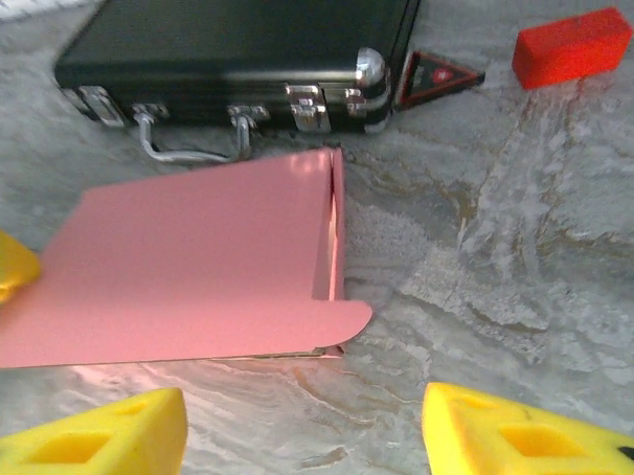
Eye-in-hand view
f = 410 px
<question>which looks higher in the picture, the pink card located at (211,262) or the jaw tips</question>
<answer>The pink card located at (211,262)</answer>
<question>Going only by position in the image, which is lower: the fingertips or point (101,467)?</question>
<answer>Point (101,467)</answer>
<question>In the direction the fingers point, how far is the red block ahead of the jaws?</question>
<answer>226 mm</answer>
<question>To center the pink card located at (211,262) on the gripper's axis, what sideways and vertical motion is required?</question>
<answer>48 mm left; 26 mm down</answer>
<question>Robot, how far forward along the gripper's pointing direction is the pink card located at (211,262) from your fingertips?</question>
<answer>126 mm</answer>
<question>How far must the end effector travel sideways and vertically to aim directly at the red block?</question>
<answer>184 mm right; 80 mm up</answer>
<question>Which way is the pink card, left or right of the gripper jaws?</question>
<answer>Left</answer>
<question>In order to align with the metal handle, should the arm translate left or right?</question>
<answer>Left</answer>
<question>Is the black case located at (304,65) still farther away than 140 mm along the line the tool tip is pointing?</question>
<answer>Yes</answer>
